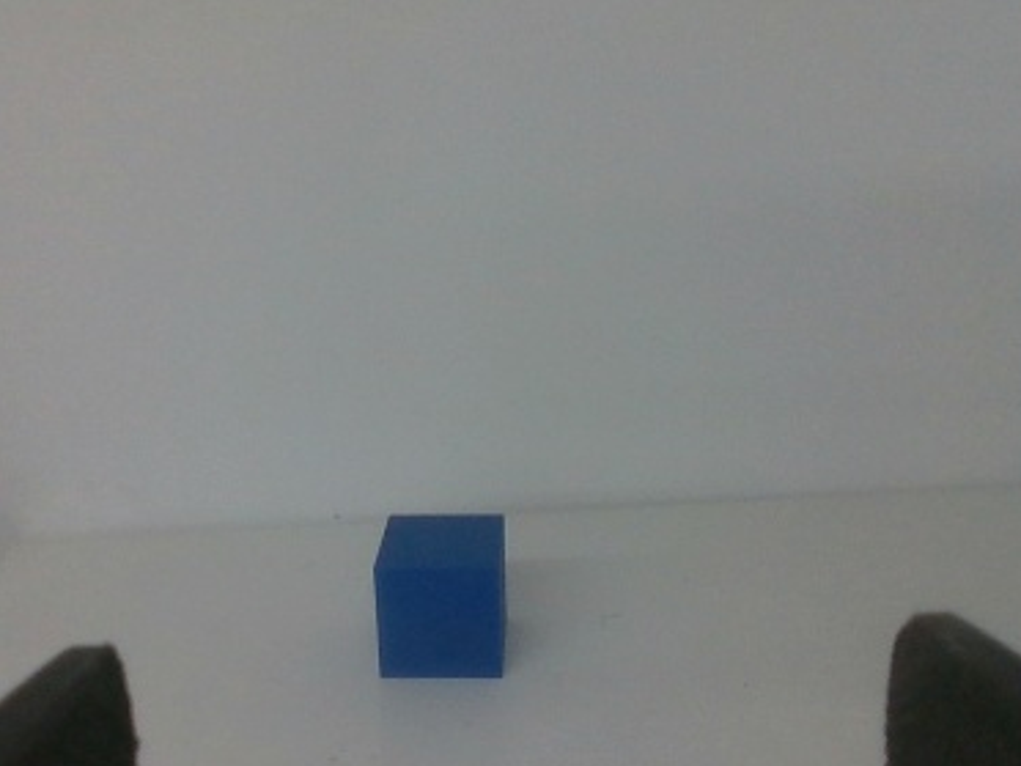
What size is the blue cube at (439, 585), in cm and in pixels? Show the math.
Real size ≈ 6.7 cm
Opposite edges: (439, 517), (439, 676)
Size in the image = 676 - 517 = 159 px
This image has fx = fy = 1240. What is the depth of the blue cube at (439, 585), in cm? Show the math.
Distance = focal length * real size / size in the image = 1240 * 6.7 / 159 = 52.3 cm
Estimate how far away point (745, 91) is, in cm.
60.4
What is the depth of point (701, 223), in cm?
62.4
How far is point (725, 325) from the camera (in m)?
0.642
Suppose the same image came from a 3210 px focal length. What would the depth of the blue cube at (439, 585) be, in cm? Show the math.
Distance = focal length * real size / size in the image = 3210 * 6.7 / 159 = 135.3 cm
